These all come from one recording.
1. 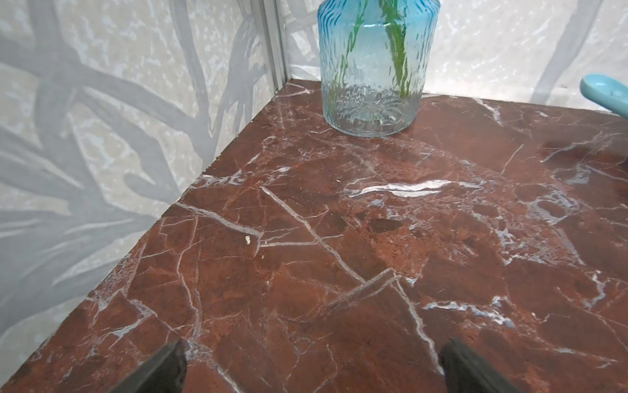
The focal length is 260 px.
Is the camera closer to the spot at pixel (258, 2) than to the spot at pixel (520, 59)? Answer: No.
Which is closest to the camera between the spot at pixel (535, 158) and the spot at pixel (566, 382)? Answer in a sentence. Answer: The nearer to the camera, of the spot at pixel (535, 158) and the spot at pixel (566, 382), is the spot at pixel (566, 382).
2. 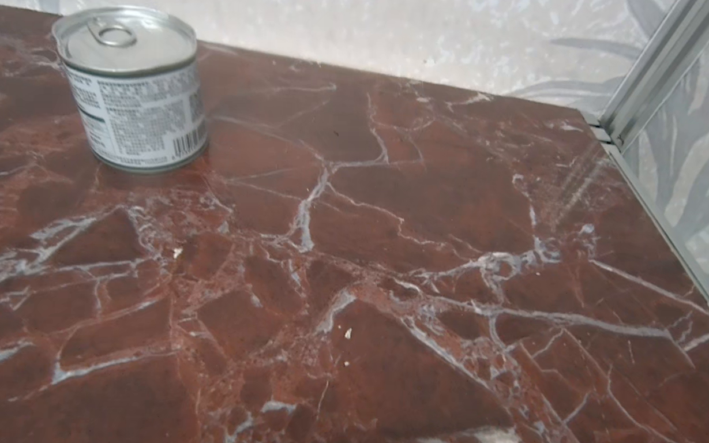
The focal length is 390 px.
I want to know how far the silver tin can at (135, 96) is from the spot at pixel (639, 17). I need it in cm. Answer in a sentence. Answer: The segment joining the silver tin can at (135, 96) and the spot at pixel (639, 17) has a length of 46.6 cm.
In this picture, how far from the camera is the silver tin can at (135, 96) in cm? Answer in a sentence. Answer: The camera is separated from the silver tin can at (135, 96) by 22.0 cm.
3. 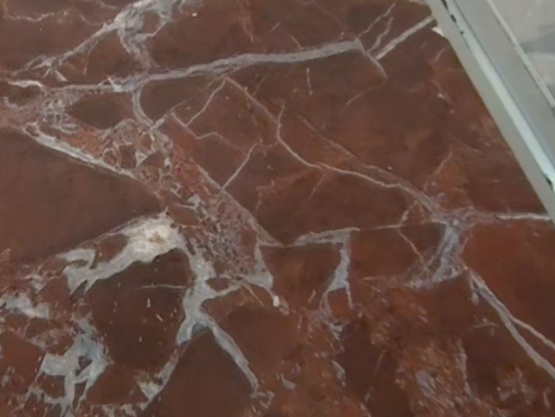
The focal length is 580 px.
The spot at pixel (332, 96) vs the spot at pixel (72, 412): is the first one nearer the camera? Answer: No.
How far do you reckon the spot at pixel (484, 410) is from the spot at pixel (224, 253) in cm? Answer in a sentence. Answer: Measured point to point, the spot at pixel (484, 410) and the spot at pixel (224, 253) are 11.4 cm apart.
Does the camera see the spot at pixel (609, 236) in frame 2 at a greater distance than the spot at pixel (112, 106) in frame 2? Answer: Yes.
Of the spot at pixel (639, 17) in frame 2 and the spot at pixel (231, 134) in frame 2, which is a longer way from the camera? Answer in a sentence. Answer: Comparing the spot at pixel (639, 17) in frame 2 with the spot at pixel (231, 134) in frame 2, the object at greater depth is the spot at pixel (639, 17) in frame 2.
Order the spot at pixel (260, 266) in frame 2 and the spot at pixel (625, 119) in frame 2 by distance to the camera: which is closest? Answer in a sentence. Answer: When the spot at pixel (260, 266) in frame 2 and the spot at pixel (625, 119) in frame 2 are compared by distance to the camera, the closer is the spot at pixel (260, 266) in frame 2.
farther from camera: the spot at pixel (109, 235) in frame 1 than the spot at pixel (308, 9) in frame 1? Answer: No.
